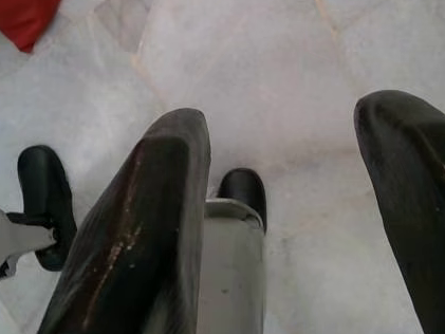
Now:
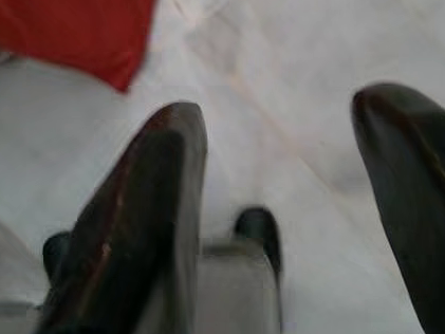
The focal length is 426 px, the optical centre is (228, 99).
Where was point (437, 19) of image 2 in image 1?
[347, 31]
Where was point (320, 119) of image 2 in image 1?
[212, 112]
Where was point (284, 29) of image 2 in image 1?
[194, 15]
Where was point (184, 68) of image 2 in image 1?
[89, 37]
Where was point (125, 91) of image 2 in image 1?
[29, 51]
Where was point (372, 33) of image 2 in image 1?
[280, 34]
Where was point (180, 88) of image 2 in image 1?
[82, 56]
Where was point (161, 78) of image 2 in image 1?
[65, 44]
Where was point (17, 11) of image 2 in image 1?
out of view
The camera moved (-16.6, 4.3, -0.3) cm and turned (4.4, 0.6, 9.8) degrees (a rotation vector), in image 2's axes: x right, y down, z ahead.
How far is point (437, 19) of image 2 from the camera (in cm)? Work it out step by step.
Same point in image 1: (347, 31)
Lens distortion: small
Without the rotation = (347, 31) rotated by (-4.4, -0.6, -9.8) degrees = (331, 46)
Disparity in x = 331 - 437 = -106 px
Pixels from centre = 331 - 228 = 103 px
Depth = (focal length × move right - pixels from centre × move ahead) / disparity = (426 × (-16.6) - 103 × (-0.3)) / (-106) = (-7071.6 - (-30.9)) / (-106) = -7040.7 / (-106) = 66.4 cm
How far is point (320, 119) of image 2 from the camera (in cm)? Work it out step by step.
Same point in image 1: (212, 112)
Lens distortion: small
Without the rotation = (212, 112) rotated by (-4.4, -0.6, -9.8) degrees = (213, 148)
Disparity in x = 213 - 320 = -107 px
Pixels from centre = 213 - 228 = -15 px
Depth = (focal length × move right - pixels from centre × move ahead) / disparity = (426 × (-16.6) - (-15) × (-0.3)) / (-107) = (-7071.6 - 4.5) / (-107) = -7076.1 / (-107) = 66.1 cm
